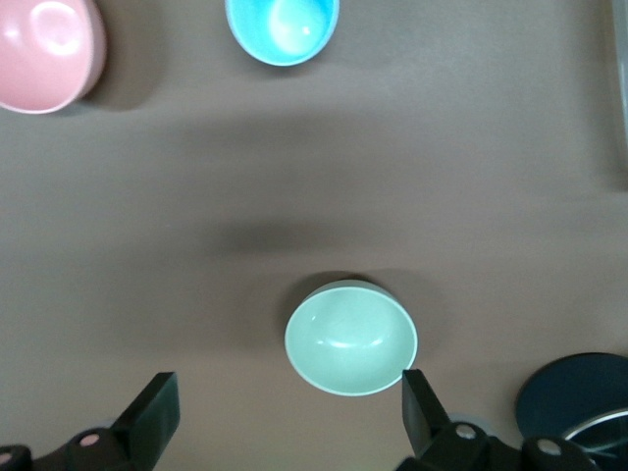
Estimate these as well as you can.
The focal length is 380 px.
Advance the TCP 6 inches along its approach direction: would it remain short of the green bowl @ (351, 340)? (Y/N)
Y
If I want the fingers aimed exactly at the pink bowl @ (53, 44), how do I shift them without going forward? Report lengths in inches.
That's 9.0 inches to the left and 8.4 inches up.
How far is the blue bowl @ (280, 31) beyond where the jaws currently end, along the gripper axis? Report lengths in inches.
Roughly 7.6 inches ahead of the tips.
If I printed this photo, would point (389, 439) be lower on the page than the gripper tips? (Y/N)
Y.
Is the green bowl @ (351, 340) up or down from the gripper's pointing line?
In the end effector's frame, the vertical direction toward the green bowl @ (351, 340) is down.
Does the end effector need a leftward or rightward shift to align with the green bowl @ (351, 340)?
Right.
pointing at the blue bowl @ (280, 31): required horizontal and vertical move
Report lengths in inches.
Go 0.7 inches to the left and 8.6 inches up.
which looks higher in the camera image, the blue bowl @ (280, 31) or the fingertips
In the camera image, the blue bowl @ (280, 31) appears higher than the fingertips.
